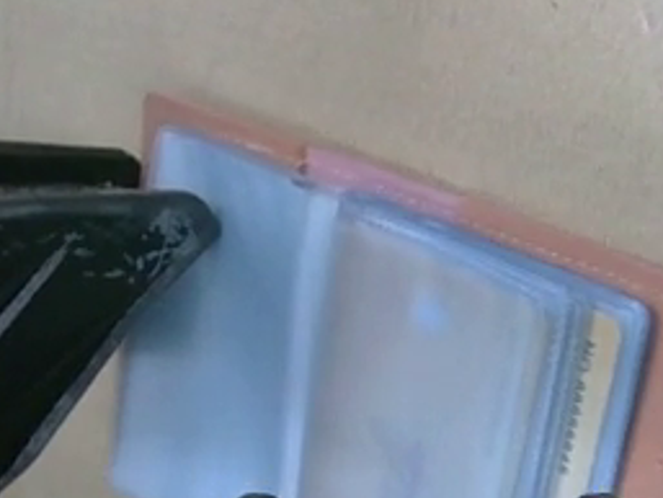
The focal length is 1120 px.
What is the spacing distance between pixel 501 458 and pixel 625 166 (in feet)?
0.199

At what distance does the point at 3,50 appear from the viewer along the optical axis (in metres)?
0.339

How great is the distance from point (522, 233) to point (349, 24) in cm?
5.9

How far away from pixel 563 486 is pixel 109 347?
10.4 centimetres

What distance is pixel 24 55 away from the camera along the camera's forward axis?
0.330m

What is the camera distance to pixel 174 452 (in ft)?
0.906

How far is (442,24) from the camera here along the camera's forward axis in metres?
0.212

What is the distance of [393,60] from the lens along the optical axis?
0.729ft

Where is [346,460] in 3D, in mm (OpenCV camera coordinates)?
(4, 46, 241)

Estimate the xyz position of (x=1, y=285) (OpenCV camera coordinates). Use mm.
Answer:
(-64, 8, 227)

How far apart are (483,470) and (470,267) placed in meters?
0.039

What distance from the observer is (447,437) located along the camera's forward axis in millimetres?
219

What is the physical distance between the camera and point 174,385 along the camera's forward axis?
0.273 m

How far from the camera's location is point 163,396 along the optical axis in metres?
0.276

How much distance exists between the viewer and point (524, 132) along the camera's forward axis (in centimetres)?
19.9

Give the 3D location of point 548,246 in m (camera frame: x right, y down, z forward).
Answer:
(0.038, 0.000, 0.197)
